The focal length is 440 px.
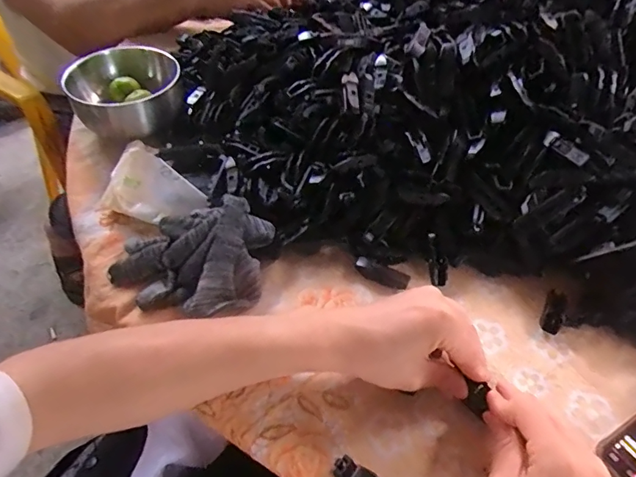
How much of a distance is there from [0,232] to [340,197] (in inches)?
45.04

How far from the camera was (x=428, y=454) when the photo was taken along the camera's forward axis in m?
0.34

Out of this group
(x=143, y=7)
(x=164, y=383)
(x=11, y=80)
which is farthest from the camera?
(x=11, y=80)

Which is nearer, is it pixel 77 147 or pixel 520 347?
pixel 520 347

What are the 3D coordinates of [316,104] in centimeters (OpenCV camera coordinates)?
(-0.2, -14.2, 46.8)

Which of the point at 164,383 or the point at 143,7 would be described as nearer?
the point at 164,383

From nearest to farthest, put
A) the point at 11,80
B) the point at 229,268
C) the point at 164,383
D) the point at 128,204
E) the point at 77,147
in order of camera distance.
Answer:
the point at 164,383
the point at 229,268
the point at 128,204
the point at 77,147
the point at 11,80

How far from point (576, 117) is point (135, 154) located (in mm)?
424

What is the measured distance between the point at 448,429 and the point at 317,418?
0.338 ft

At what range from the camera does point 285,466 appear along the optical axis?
0.32 meters

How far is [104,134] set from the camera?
0.51 m

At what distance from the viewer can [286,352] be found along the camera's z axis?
1.041ft

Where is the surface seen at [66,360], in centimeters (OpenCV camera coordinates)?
(-17.3, 8.4, 30.4)

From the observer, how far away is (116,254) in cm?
41.7

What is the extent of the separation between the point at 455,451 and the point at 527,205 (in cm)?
22.0

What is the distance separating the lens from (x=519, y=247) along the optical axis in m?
0.42

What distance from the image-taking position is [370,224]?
439 mm

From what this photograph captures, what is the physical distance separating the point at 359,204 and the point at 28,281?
45.37 inches

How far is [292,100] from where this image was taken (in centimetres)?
47.8

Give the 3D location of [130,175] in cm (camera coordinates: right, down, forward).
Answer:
(-18.5, -6.2, 43.7)

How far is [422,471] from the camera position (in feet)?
1.08

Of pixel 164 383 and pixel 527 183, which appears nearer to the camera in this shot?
pixel 164 383

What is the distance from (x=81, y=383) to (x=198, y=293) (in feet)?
0.38
